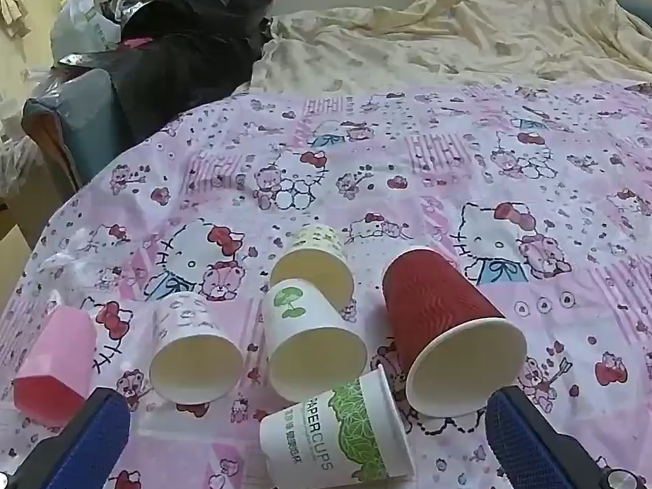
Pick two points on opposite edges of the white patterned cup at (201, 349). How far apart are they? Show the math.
True size ~ 6.4 cm
Opposite edges: (153, 345), (241, 353)
Size in the image = sqrt((241 - 153)**2 + (353 - 345)**2) = 88 px
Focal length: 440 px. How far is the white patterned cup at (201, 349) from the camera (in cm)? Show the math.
Distance = focal length * true size / size in the image = 440 * 6.4 / 88 = 32.0 cm
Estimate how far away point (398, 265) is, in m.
0.348
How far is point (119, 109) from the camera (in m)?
0.660
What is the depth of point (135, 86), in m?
0.709
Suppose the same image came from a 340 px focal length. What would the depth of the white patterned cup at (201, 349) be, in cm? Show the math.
Distance = focal length * true size / size in the image = 340 * 6.4 / 88 = 24.7 cm
